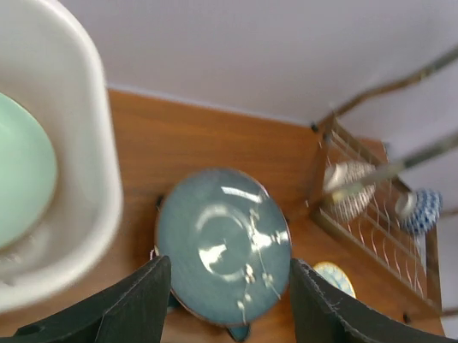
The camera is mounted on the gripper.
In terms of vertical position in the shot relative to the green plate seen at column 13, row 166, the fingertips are further down.
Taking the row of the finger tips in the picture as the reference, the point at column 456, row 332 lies below it.
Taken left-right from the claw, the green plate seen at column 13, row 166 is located 241 millimeters to the left.
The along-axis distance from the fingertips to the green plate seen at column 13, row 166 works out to 189 millimeters.
